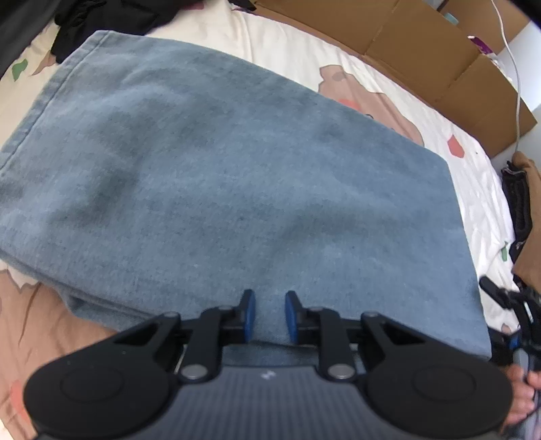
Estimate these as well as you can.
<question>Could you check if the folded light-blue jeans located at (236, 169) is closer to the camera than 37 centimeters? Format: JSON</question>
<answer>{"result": true}</answer>
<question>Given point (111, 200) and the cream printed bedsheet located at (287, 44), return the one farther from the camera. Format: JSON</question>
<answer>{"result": "cream printed bedsheet located at (287, 44)"}</answer>
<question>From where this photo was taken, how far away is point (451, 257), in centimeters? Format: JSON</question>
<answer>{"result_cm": 23.7}</answer>
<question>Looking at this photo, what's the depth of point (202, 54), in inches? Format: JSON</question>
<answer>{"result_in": 6.8}</answer>
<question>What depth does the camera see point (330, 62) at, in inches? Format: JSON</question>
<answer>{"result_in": 12.6}</answer>
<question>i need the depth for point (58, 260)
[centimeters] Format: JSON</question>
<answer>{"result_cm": 9.9}</answer>
